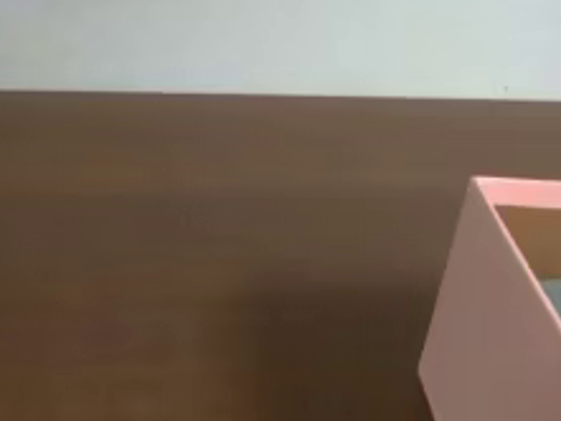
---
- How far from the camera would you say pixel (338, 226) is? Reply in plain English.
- Its depth is about 48.2 cm.
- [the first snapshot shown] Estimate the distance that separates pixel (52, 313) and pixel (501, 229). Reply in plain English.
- 20.9 cm
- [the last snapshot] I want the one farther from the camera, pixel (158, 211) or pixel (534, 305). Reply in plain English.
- Pixel (158, 211) is farther.
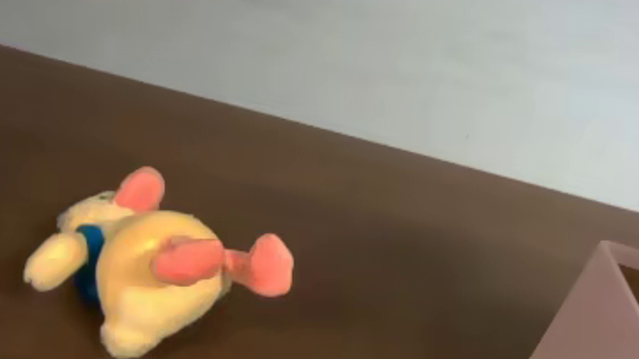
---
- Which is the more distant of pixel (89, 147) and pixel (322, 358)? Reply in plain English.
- Pixel (89, 147) lies farther out.
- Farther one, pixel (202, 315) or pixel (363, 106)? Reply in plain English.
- The more distant is pixel (363, 106).
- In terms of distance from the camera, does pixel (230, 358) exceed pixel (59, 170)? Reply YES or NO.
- NO
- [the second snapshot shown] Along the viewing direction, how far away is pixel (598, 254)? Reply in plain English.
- It's roughly 31.6 cm from the lens.
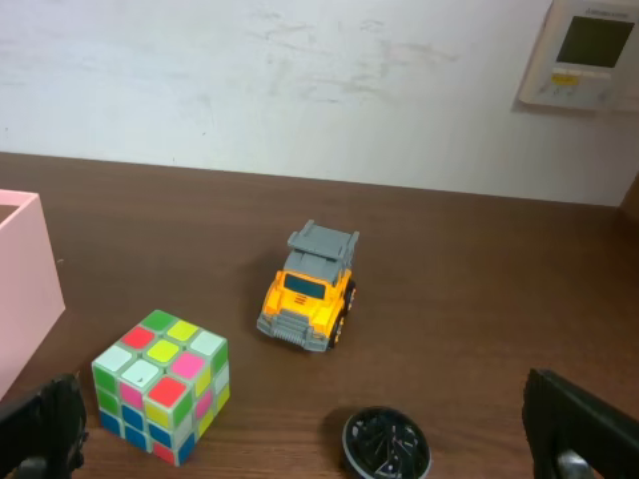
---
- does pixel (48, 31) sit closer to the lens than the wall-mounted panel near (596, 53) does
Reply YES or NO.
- YES
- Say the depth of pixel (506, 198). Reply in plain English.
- Roughly 67.7 cm from the viewpoint.
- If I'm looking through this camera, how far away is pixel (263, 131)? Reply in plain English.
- It's 59.1 cm away.
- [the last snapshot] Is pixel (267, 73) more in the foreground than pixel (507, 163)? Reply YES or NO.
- YES
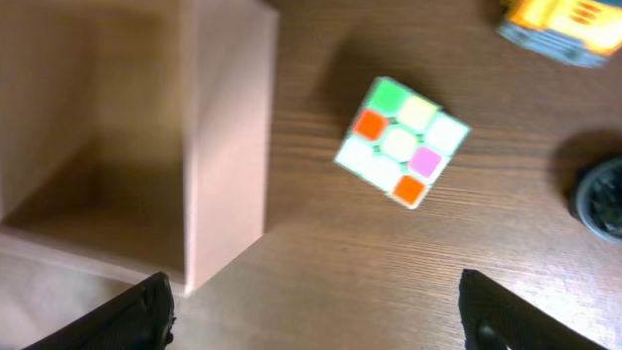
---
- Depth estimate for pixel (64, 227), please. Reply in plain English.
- 26.4 cm or so.
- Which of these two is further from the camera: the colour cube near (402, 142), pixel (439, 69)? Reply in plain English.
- Pixel (439, 69) is more distant.
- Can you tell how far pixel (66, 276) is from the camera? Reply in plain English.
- Estimated at 36.9 cm.
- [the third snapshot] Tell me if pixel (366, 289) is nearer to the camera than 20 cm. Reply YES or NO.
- NO
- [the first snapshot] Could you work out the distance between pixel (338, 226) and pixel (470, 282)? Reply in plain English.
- 16.6 cm or so.
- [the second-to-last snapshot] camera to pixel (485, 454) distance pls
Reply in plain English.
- About 28.7 cm.
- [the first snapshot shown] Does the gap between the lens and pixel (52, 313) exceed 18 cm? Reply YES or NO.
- YES
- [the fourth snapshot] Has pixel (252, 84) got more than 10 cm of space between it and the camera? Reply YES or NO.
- YES
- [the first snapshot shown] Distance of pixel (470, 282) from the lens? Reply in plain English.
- Looks like 32.1 cm.
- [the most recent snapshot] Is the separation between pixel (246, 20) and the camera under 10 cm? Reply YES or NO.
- NO
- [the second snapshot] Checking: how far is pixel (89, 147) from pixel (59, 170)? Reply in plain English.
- I'd say 4.3 cm.
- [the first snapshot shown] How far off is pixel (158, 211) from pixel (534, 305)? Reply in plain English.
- ~25.8 cm
